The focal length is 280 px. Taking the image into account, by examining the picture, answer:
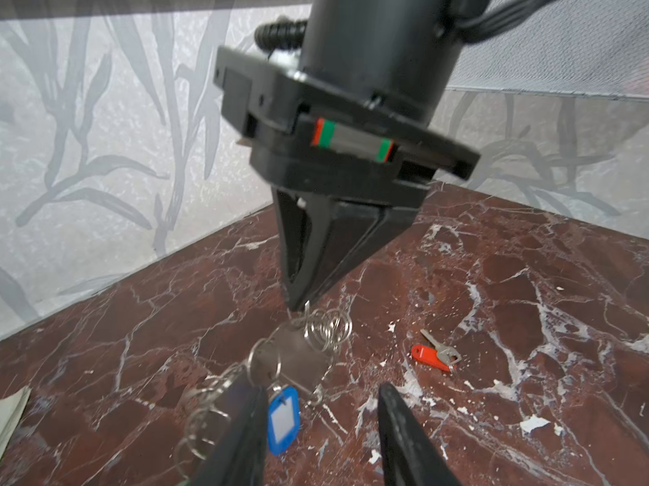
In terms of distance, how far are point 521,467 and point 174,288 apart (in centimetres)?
47.9

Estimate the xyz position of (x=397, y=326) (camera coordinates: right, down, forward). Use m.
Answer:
(0.094, 0.101, 0.367)

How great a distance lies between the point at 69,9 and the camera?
37.2cm

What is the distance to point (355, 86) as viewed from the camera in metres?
0.089

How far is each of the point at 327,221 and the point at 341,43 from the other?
53mm

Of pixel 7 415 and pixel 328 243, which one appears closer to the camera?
pixel 328 243

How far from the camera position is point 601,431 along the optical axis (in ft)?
0.852

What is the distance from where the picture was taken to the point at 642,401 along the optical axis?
27.5 centimetres

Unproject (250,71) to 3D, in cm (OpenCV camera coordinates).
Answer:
(-2.1, -4.6, 8.0)

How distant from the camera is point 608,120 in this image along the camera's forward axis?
0.476m

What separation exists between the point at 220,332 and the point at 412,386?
0.823ft

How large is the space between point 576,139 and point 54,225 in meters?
0.897

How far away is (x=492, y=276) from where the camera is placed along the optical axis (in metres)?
0.418

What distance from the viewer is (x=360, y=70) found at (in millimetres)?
87

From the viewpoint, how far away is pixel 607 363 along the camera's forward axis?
30.6 cm

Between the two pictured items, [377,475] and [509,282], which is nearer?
[377,475]

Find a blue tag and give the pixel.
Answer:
(283, 418)

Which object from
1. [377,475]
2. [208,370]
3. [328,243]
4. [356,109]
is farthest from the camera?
[208,370]
